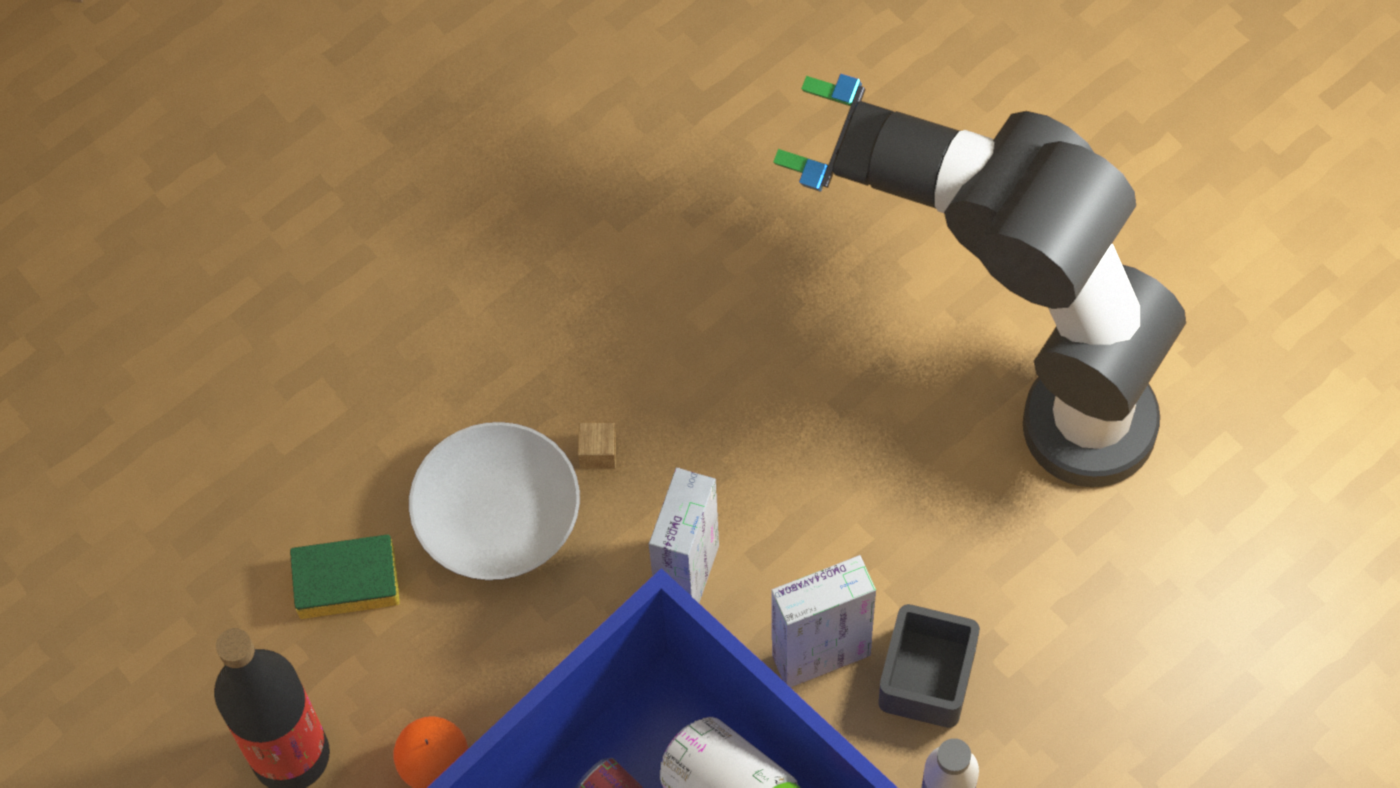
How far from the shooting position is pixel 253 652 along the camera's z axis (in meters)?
2.366

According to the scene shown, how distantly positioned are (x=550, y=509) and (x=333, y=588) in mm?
226

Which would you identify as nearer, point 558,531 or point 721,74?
point 558,531

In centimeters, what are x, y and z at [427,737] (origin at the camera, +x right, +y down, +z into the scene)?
(-25.3, 31.8, 256.2)

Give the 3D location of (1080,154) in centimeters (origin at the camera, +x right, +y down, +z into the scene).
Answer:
(33.4, -21.0, 242.7)

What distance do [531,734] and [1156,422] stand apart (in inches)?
27.31

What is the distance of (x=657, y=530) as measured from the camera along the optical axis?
8.316 ft

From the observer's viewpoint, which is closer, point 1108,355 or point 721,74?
point 1108,355

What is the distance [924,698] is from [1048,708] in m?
0.132

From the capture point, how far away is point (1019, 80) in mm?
2923

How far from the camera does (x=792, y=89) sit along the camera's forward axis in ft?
9.598

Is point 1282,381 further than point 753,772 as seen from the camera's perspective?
Yes

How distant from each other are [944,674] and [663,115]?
683mm

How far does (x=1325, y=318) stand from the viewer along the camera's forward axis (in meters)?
2.794

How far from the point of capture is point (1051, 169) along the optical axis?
7.964ft

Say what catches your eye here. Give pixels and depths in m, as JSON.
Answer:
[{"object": "bottle", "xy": [269, 713], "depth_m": 2.433}, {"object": "bowl", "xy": [494, 500], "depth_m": 2.728}]

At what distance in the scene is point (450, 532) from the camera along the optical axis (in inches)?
106.75

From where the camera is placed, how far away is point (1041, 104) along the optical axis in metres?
2.910
